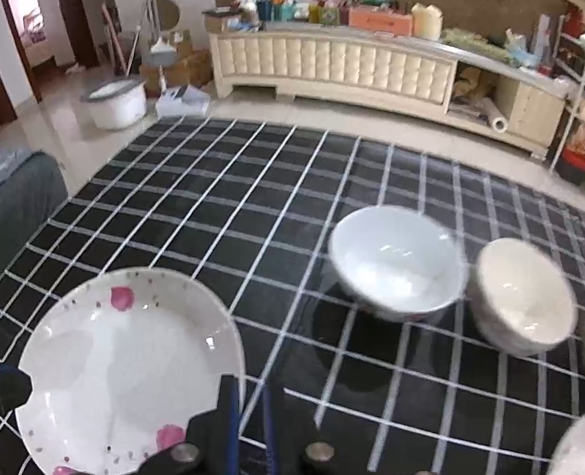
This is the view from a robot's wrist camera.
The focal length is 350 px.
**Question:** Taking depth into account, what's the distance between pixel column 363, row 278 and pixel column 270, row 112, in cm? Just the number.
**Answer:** 136.5

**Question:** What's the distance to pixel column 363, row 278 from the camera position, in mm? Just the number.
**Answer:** 279

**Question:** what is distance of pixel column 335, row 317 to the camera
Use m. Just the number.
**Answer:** 0.276

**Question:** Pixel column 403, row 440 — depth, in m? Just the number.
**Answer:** 0.203

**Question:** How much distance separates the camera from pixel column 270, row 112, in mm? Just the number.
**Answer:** 1493

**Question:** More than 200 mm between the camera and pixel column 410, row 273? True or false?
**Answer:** true

